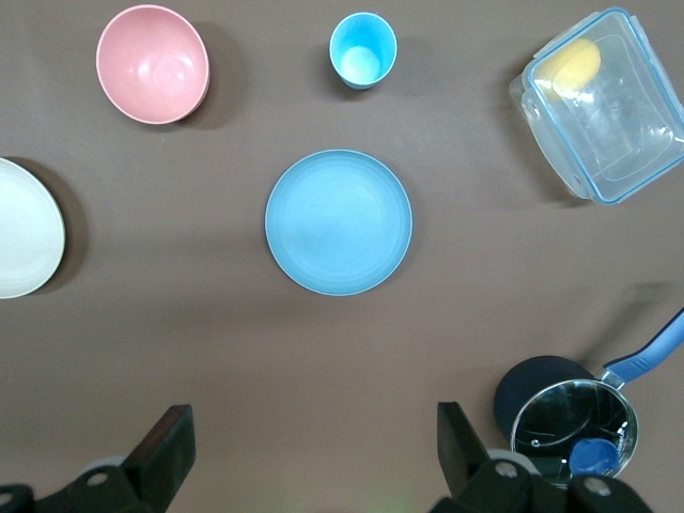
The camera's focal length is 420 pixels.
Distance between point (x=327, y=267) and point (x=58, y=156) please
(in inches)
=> My estimate is 15.8 inches.
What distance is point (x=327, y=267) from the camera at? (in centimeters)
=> It's about 58.8 centimeters away.
